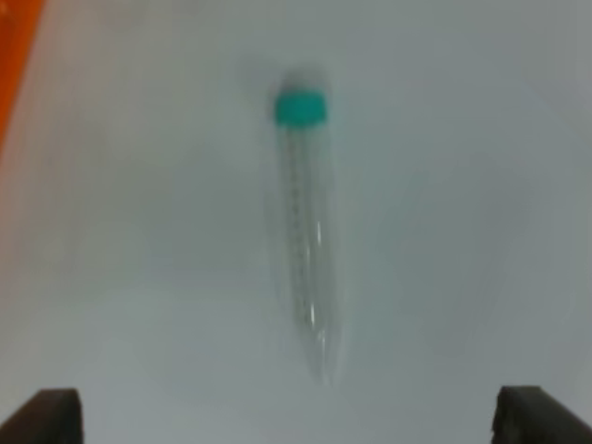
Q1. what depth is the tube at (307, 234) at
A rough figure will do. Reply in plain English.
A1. Its depth is about 34 centimeters.

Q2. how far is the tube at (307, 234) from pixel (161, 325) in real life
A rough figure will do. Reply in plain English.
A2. approx 7 centimeters

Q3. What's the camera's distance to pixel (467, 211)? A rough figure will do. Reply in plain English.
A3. 34 centimeters, roughly.

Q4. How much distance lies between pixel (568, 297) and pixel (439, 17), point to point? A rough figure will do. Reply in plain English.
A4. ~13 centimeters

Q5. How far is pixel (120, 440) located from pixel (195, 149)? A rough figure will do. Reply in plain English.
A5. I'd say 12 centimeters.

